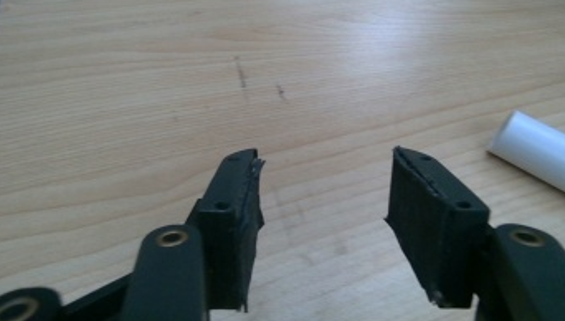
Prompt: Tell me the distance between the camera and the point at (346, 141).
Response: About 0.198 m

Prompt: camera to the point at (357, 320) longer than camera to the point at (534, 35)?
Response: No

Prompt: depth of the point at (276, 63)
Response: About 0.232 m

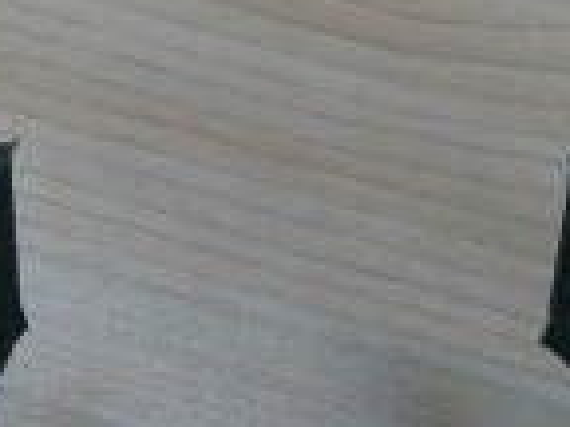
Prompt: Tell me the distance between the camera and the point at (41, 365).
Response: About 0.126 m

Prompt: camera to the point at (108, 334) longer than camera to the point at (500, 85)?
Response: No

Prompt: depth of the point at (140, 361)
Response: About 0.128 m

